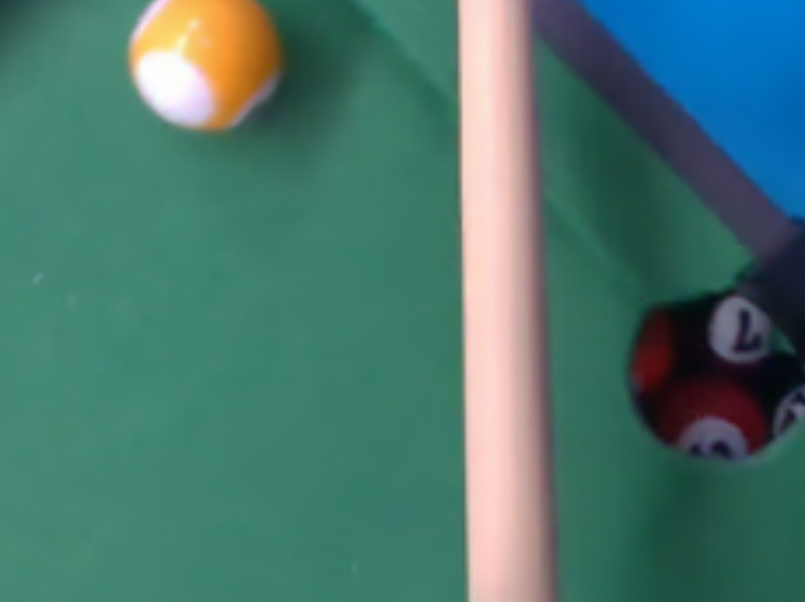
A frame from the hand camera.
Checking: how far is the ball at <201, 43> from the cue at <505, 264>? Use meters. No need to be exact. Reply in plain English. Roughly 0.11m in a straight line.
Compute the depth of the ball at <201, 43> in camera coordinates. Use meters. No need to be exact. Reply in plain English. The ball at <201, 43> sits about 0.27m away.
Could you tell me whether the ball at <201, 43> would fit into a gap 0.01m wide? No.
